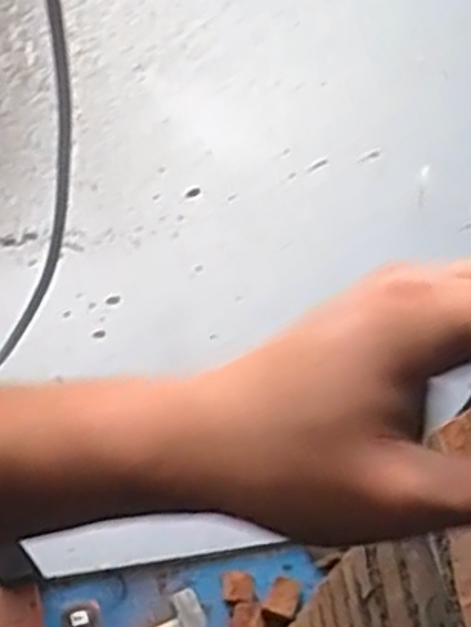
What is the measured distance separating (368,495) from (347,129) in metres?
0.354

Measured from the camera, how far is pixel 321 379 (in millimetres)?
253

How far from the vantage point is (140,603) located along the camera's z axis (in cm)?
142.9

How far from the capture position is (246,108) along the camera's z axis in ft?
1.733

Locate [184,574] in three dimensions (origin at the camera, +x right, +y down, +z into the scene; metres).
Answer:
(-0.084, 0.431, 1.466)

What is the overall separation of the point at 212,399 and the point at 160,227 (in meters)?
0.357

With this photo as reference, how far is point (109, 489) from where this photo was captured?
0.917 ft

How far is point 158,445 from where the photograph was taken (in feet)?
0.893

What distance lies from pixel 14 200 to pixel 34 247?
5.5 centimetres

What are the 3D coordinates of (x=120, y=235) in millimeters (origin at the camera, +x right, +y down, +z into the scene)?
(-77, -50, 611)

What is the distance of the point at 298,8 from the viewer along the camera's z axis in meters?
0.473

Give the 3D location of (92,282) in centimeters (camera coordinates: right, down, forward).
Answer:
(-10.2, -2.1, 64.8)

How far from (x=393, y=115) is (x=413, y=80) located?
28mm

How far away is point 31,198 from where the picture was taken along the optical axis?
1.835 ft

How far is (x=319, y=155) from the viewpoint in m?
0.580

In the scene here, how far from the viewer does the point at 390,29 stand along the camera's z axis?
499 millimetres
